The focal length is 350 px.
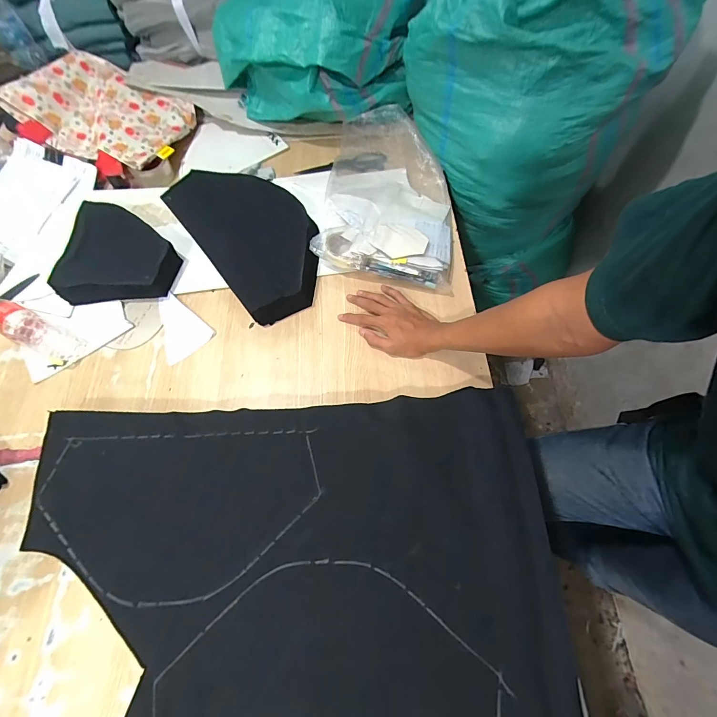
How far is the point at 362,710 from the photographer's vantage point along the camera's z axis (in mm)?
415

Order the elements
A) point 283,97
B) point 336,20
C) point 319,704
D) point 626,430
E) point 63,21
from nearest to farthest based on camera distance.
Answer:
1. point 319,704
2. point 626,430
3. point 336,20
4. point 283,97
5. point 63,21

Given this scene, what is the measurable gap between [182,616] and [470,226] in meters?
1.003

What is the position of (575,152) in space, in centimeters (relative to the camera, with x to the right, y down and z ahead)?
(43.7, -41.6, 71.0)

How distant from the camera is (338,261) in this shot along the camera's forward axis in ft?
2.318

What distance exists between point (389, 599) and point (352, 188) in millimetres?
790

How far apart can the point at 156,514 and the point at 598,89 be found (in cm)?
101.7

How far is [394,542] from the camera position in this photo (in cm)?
47.9

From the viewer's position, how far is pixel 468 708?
1.345ft

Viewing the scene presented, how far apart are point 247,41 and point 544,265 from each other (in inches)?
42.66

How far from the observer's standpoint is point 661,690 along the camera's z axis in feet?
3.176

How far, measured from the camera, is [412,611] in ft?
1.476

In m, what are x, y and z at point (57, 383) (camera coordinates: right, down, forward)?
(-0.564, 0.046, 0.660)

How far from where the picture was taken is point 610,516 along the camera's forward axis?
23.02 inches

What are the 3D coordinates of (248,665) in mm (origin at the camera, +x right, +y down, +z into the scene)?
(-137, 382, 438)

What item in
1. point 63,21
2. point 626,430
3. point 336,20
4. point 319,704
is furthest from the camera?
point 63,21

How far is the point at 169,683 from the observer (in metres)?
0.429

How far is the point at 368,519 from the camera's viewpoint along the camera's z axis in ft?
1.615

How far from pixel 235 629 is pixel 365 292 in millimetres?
568

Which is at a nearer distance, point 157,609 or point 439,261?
point 157,609

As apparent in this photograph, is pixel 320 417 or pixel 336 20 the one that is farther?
pixel 336 20

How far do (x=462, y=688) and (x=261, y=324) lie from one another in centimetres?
61.9

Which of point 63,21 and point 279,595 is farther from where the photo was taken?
point 63,21
